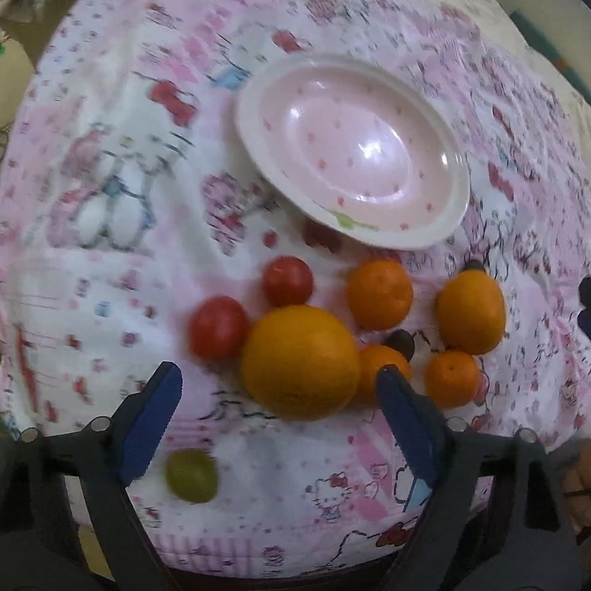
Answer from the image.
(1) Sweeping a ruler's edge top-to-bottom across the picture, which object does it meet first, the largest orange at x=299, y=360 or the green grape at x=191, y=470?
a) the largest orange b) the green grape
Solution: a) the largest orange
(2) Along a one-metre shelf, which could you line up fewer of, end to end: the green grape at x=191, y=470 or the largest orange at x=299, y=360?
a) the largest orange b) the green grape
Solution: a) the largest orange
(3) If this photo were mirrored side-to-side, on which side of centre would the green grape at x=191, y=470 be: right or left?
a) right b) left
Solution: a) right
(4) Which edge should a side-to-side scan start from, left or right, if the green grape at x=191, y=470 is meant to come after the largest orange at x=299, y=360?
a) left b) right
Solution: b) right
